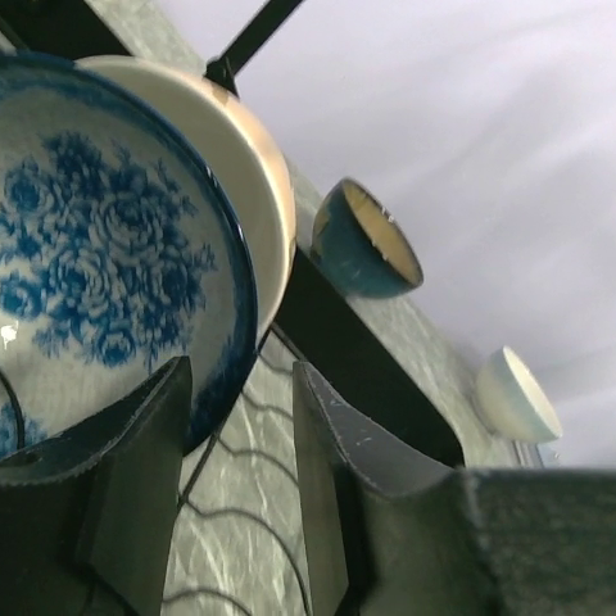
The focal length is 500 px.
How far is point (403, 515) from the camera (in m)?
0.045
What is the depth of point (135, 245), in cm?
16.5
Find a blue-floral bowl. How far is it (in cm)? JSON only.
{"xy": [36, 217], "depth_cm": 16.4}
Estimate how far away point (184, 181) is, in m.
0.146
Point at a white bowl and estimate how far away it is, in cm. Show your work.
Location: (517, 411)
Edges: (485, 362), (537, 443)
Apparent size = √((537 − 485)² + (443 − 362)²) = 96 px
Real size ≈ 10.7 cm
Distance = focal length × real size / apparent size = 500 × 10.7 / 96 = 55.7 cm
